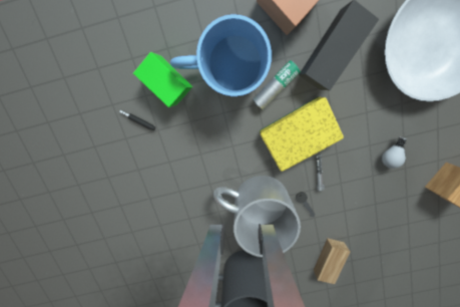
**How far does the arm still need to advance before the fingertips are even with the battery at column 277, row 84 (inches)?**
9.1

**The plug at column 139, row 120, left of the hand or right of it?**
left

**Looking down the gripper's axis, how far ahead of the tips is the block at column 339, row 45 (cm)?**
21.2

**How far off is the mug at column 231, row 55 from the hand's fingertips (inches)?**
10.8

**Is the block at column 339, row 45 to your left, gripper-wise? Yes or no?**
no

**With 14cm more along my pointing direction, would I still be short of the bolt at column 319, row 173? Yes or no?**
yes

